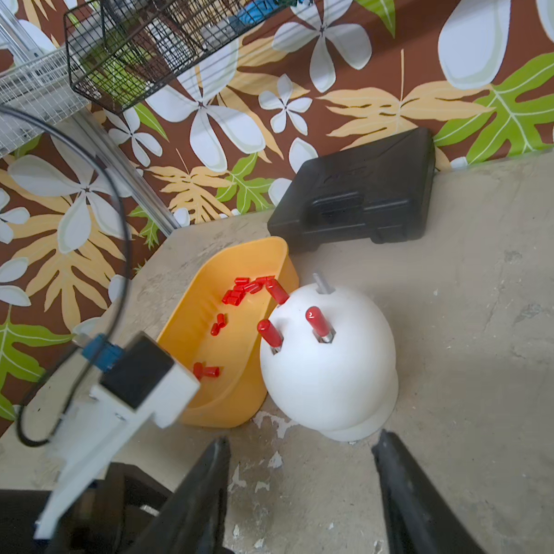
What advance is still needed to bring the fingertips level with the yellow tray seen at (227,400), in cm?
15 cm.
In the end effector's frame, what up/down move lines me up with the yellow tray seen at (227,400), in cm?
Down by 14 cm.
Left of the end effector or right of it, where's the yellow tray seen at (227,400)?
Left.
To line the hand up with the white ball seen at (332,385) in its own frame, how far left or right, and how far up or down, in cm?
Right by 2 cm, down by 7 cm.
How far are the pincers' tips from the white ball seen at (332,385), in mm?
126 mm.
